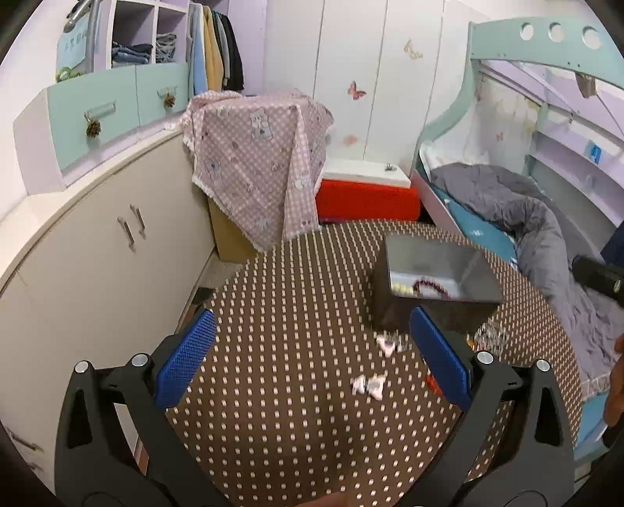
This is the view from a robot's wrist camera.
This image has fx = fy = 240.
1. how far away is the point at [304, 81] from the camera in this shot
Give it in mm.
Roughly 1297 mm
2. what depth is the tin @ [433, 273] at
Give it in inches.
Roughly 11.9 in
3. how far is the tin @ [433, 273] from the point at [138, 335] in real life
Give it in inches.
Roughly 32.7 in
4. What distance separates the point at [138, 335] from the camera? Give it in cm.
Roughly 58.9 cm
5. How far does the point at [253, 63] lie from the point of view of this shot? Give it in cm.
Roughly 115.1 cm
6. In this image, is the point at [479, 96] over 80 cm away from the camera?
Yes
